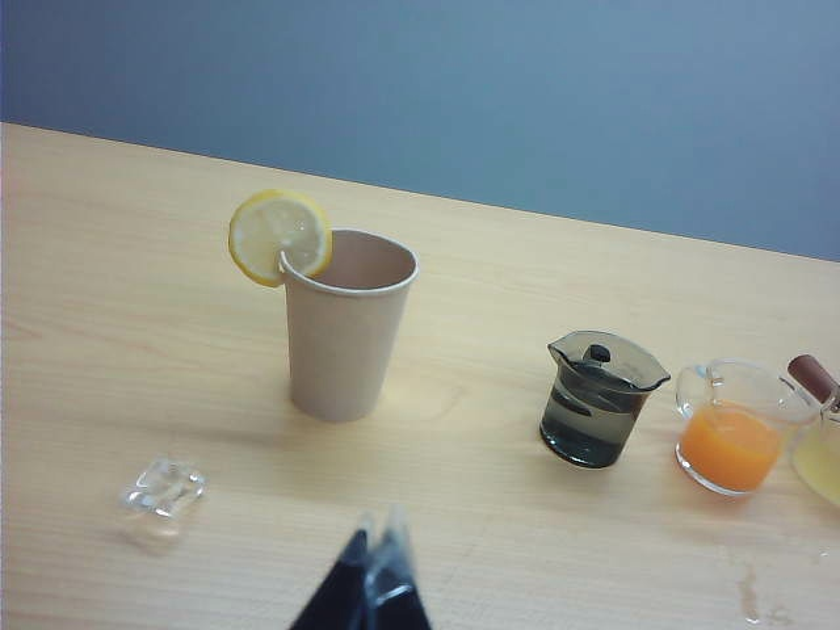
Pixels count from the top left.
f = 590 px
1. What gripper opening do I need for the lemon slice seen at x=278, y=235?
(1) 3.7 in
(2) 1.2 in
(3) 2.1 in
(3)
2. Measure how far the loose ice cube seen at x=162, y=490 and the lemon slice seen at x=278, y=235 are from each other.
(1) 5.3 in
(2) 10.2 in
(1)
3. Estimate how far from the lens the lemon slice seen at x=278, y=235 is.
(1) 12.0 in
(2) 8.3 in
(1)
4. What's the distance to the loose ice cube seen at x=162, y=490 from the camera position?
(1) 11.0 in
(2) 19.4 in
(1)
